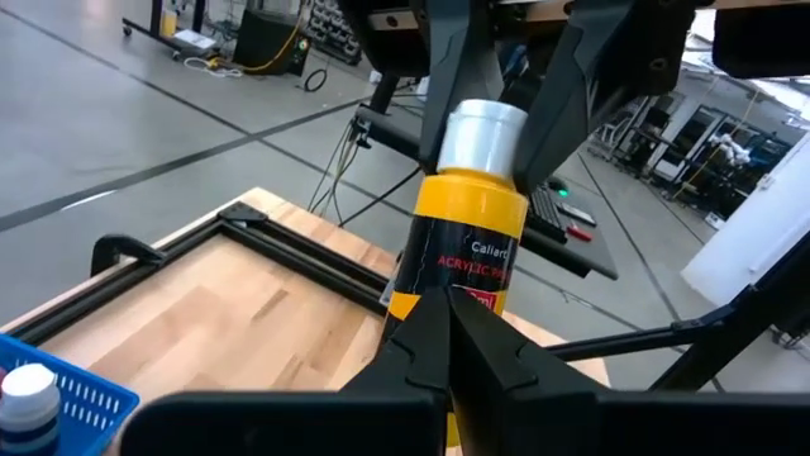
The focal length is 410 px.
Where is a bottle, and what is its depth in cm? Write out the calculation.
Location: (460, 253)
Edges: (414, 214), (518, 240)
Apparent span = √((518 - 414)² + (240 - 214)²) = 107 px
Actual span ≈ 3.1 cm
Distance from the camera = focal length × actual span / apparent span = 410 × 3.1 / 107 = 11.9 cm
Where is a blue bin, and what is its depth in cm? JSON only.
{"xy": [99, 403], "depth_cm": 35.1}
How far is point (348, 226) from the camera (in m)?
2.496
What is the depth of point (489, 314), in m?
0.086
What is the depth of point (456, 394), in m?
0.088
